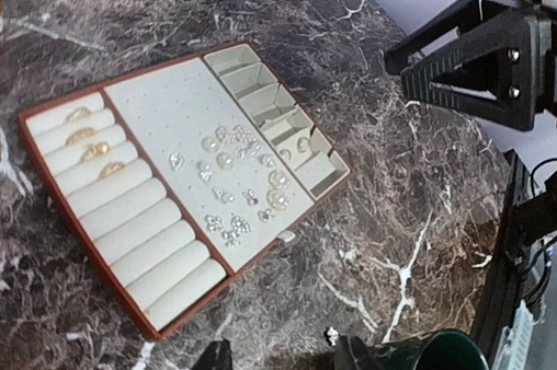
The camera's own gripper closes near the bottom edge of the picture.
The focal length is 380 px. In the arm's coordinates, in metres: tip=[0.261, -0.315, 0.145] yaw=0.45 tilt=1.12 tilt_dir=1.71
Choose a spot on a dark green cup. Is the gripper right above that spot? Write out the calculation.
Dark green cup: pixel (438, 368)
Going straight down, the gripper lands at: (161, 366)
Offset right in the picture: about 0.177 m
Offset up in the picture: about -0.006 m
Picture right, in the arm's axes = (cos(yaw), sin(yaw)) = (cos(0.45), sin(0.45)) = (0.900, 0.435)
Picture up, in the arm's axes = (-sin(yaw), cos(yaw)) = (-0.435, 0.900)
Move = offset right * picture right + offset up * picture up = 0.177 * (0.900, 0.435) + (-0.006) * (-0.435, 0.900) = (0.162, 0.072) m
Target = tip + move = (0.261, -0.315) + (0.162, 0.072) = (0.423, -0.243) m
Distance to move = sqrt(0.162^2 + 0.072^2) = 0.177 m
Lined up (within 0.02 m)? 0.177 >= 0.02, so no
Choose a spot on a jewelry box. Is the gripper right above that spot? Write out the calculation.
Jewelry box: pixel (180, 165)
Going straight down, the gripper lands at: (161, 366)
Offset right in the picture: about -0.009 m (measured in the arm's xy plane; from this camera angle, the point appears right of the landing spot)
Offset up in the picture: about 0.119 m
Picture right, in the arm's axes = (cos(yaw), sin(yaw)) = (cos(0.45), sin(0.45)) = (0.900, 0.435)
Picture up, in the arm's axes = (-sin(yaw), cos(yaw)) = (-0.435, 0.900)
Move = offset right * picture right + offset up * picture up = -0.009 * (0.900, 0.435) + 0.119 * (-0.435, 0.900) = (-0.060, 0.103) m
Target = tip + move = (0.261, -0.315) + (-0.060, 0.103) = (0.201, -0.212) m
Distance to move = sqrt((-0.060)^2 + 0.103^2) = 0.119 m
Lined up (within 0.02 m)? 0.119 >= 0.02, so no
